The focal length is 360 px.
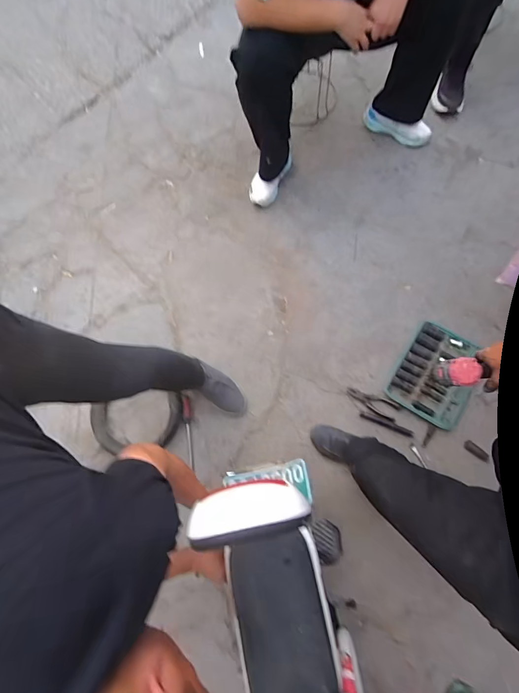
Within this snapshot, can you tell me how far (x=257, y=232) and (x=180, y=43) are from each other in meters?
1.096

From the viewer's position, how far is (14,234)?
1525 mm

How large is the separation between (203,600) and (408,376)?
100.1 centimetres

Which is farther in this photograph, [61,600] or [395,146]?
[395,146]

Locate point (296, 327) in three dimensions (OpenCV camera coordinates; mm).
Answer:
(139, -73, 1344)

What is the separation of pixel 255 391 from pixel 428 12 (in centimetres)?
141.8

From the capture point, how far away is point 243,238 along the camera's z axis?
56.17 inches

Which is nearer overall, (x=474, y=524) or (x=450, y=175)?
(x=474, y=524)

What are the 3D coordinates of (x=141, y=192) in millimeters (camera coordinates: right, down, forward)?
(-490, -635, 1489)

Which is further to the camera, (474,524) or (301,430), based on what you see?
(301,430)

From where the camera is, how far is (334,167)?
4.893 feet

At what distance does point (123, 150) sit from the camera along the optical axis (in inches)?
61.61

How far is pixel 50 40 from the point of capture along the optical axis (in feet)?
5.482

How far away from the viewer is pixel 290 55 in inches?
42.73

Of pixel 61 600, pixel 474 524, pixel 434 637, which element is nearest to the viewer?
pixel 61 600

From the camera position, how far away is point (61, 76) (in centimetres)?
176.2

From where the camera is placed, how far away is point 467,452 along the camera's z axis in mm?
1167

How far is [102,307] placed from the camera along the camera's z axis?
1407mm

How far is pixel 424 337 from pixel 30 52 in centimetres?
218.6

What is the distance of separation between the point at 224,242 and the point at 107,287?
0.498 metres

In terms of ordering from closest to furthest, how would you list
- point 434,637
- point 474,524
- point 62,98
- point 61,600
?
point 61,600 → point 474,524 → point 434,637 → point 62,98

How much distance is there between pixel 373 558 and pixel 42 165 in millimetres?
2018

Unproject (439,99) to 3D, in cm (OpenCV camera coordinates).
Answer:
(71.0, -97.1, 141.4)
